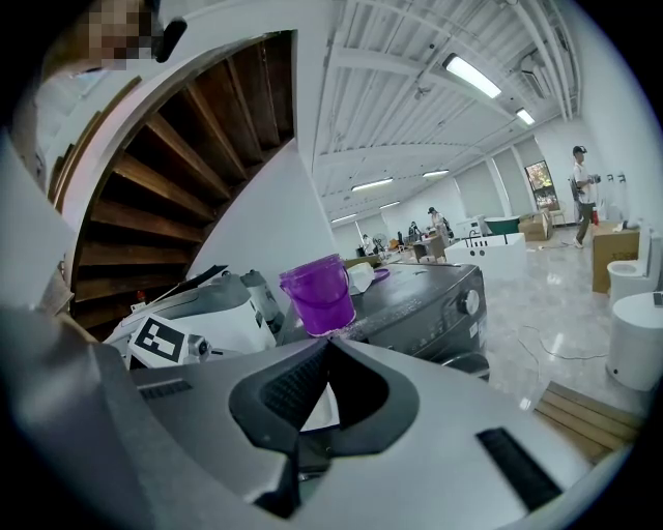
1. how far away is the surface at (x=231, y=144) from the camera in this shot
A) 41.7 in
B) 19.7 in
A)
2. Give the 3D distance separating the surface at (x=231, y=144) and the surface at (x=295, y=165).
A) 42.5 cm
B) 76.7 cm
B)
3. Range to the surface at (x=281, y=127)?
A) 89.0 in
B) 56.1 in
B)
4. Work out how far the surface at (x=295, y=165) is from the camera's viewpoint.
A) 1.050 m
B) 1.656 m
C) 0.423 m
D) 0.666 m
B)
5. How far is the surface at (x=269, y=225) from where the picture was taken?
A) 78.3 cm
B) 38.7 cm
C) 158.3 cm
C)
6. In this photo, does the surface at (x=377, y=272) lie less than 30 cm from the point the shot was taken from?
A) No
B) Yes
A)
